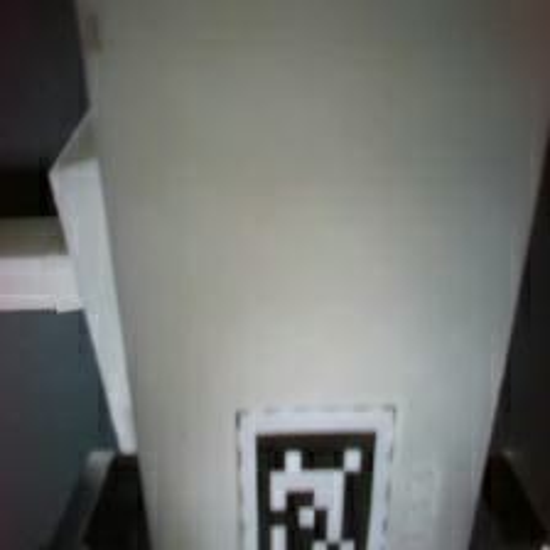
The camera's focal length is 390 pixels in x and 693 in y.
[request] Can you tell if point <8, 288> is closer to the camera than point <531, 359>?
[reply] yes
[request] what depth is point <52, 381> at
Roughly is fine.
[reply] Somewhere near 0.28 m.
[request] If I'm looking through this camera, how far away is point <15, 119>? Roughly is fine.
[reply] Looks like 0.23 m.
